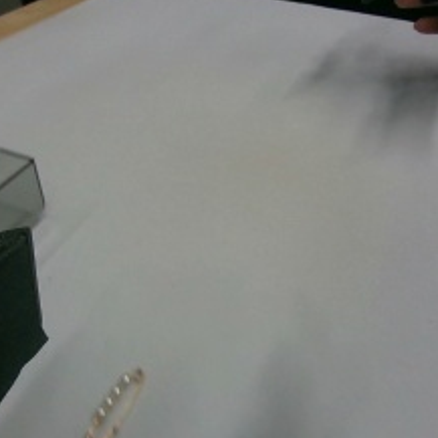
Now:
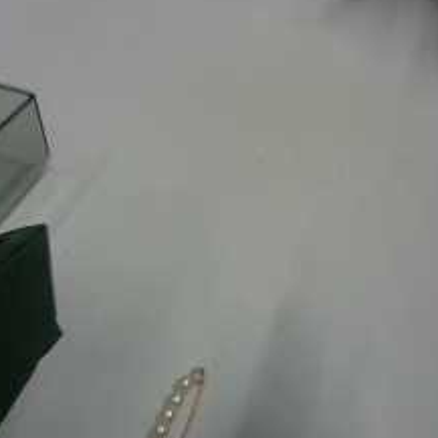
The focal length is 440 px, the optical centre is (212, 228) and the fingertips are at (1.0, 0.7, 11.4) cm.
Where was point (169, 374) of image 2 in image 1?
[115, 373]
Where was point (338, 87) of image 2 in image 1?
[293, 152]
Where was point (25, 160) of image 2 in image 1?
[25, 208]
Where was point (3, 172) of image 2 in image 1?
[7, 217]
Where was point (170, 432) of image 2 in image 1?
[110, 417]
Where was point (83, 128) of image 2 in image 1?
[76, 185]
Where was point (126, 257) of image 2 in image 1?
[97, 285]
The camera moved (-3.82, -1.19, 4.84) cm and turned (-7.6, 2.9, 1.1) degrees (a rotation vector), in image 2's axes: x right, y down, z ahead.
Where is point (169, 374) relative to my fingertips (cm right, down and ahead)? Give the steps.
In image 1: (115, 373)
Lens distortion: small
Without the rotation = (115, 373) rotated by (7.6, -2.9, -1.1) degrees = (97, 314)
Disparity in x = 97 - 169 = -72 px
Pixels from centre = 97 - 212 = -115 px
Depth = (focal length * move right - pixels from centre * move ahead) / disparity = (440 * (-3.82) - (-115) * 4.84) / (-72) = (-1680.8 - (-556.6)) / (-72) = -1124.2 / (-72) = 15.6 cm
Right of the camera = (x - centre x) * depth / focal length = (169 - 212) * 15.6 / 440 = -1.5 cm
Down from the camera = (y - centre y) * depth / focal length = (374 - 228) * 15.6 / 440 = 5.2 cm
Offset = (right, down, depth) - fingertips = (-1.5, 5.2, 15.6) - (1.0, 0.7, 11.4) = (-2.5, 4.5, 4.2) cm
Is that point where the fingertips would close? no
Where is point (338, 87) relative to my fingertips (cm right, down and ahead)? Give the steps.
In image 1: (293, 152)
Lens distortion: small
Without the rotation = (293, 152) rotated by (7.6, -2.9, -1.1) degrees = (270, 90)
Disparity in x = 270 - 338 = -68 px
Pixels from centre = 270 - 212 = 58 px
Depth = (focal length * move right - pixels from centre * move ahead) / disparity = (440 * (-3.82) - 58 * 4.84) / (-68) = (-1680.8 - 280.72) / (-68) = -1961.52 / (-68) = 28.8 cm
Right of the camera = (x - centre x) * depth / focal length = (338 - 212) * 28.8 / 440 = 8.2 cm
Down from the camera = (y - centre y) * depth / focal length = (87 - 228) * 28.8 / 440 = -9.2 cm
Offset = (right, down, depth) - fingertips = (8.2, -9.2, 28.8) - (1.0, 0.7, 11.4) = (7.2, -9.9, 17.4) cm
Is that point where the fingertips would close? no
